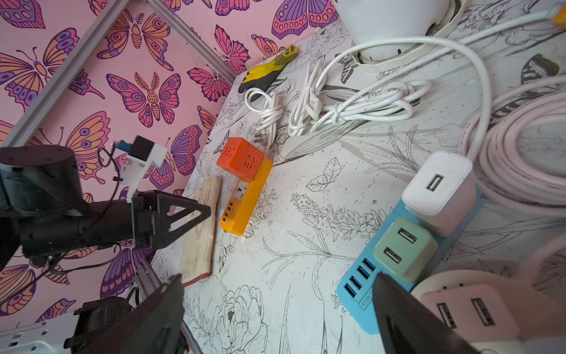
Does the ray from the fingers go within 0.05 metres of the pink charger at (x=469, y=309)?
Nope

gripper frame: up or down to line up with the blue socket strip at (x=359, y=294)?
Down

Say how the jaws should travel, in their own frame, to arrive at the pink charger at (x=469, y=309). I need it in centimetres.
Right 11.4 centimetres, down 3.3 centimetres, forward 1.1 centimetres

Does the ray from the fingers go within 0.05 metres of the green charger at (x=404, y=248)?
Nope

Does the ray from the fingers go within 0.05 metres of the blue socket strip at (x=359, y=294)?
Nope

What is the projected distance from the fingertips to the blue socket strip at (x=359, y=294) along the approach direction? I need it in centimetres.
6.5 centimetres

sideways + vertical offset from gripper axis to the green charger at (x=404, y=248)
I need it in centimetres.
Right 9.5 centimetres, down 2.6 centimetres

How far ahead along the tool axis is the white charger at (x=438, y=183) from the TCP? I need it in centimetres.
6.2 centimetres

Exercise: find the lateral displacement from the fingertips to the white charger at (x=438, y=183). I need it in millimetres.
Right 114 millimetres

